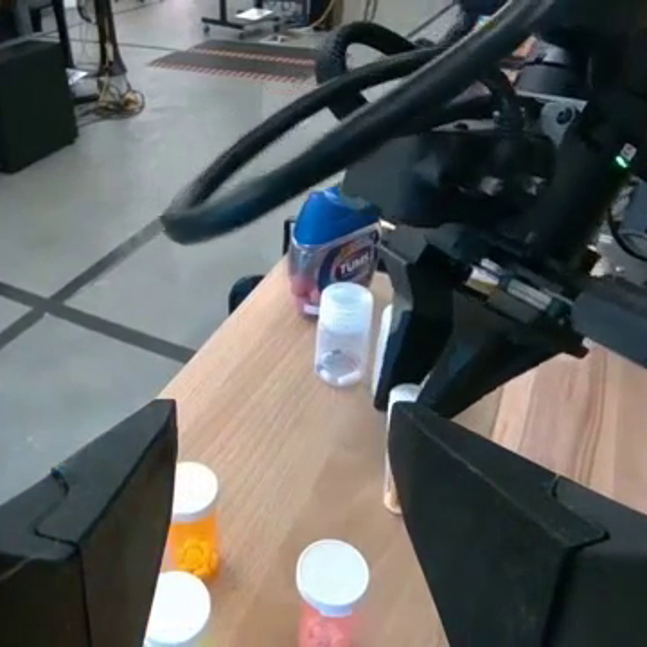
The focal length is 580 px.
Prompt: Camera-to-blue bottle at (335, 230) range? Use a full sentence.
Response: Relative to the camera, the blue bottle at (335, 230) sits at a depth of 39.5 cm.

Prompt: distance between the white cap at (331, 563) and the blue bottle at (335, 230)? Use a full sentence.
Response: The distance from the white cap at (331, 563) to the blue bottle at (335, 230) is 23.9 cm.

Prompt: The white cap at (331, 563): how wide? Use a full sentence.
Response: The white cap at (331, 563) has a width of 2.4 cm.

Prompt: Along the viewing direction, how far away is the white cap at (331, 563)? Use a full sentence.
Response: The range from the camera to the white cap at (331, 563) is 21.3 cm.

